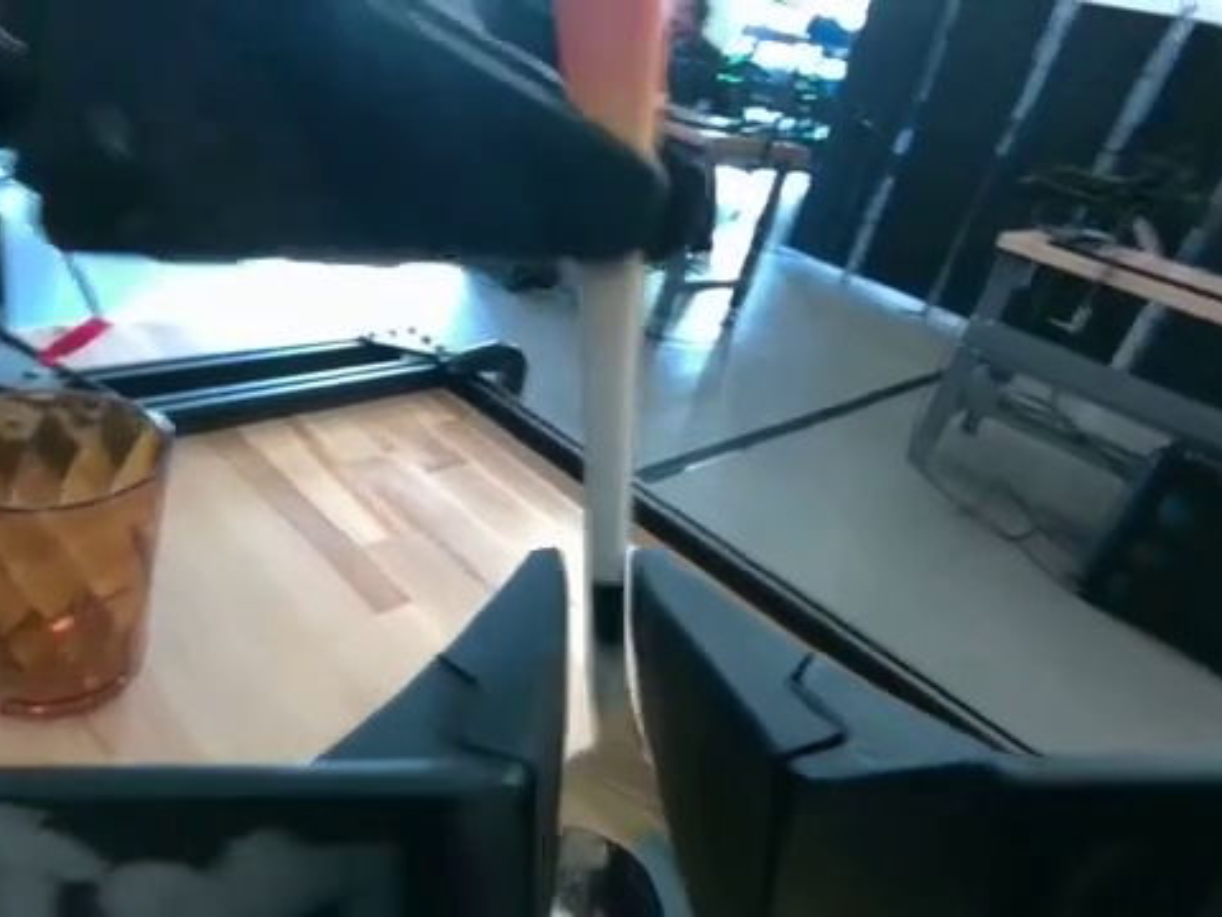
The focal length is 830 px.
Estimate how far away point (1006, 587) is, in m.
2.302
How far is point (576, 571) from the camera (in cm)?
50.8
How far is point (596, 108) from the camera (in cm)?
9.4
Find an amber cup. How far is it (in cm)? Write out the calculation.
Position in the image: (36, 467)
Endpoints: (39, 393), (39, 717)
Apparent size = 717 - 393 = 324 px
Physical size ~ 13.0 cm
Distance from the camera = focal length * physical size / apparent size = 830 * 13.0 / 324 = 33.3 cm
